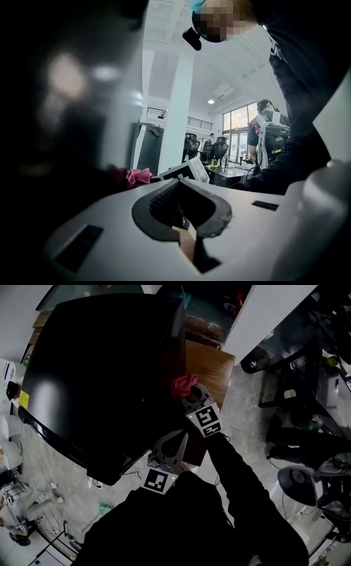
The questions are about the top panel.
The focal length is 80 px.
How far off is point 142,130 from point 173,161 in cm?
69.5

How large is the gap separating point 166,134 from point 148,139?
0.500m

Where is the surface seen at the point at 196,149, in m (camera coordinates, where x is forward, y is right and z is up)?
(2.006, 0.470, -0.255)

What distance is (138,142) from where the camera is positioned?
114.8 centimetres

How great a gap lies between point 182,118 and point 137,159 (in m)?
0.867

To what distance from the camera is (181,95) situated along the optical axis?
2.805 ft

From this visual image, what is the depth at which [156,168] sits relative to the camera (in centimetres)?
121.3

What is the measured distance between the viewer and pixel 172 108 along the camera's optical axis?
824mm

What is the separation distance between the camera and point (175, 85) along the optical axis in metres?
0.840

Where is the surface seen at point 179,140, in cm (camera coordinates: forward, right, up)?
(83.7, 2.2, -2.1)

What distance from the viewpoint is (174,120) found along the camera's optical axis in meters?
0.826

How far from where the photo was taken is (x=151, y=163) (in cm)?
119.3

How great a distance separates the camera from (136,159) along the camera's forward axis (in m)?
1.132

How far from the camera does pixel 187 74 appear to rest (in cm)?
88.8

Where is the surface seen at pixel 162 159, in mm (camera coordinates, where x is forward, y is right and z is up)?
(788, -144, -208)
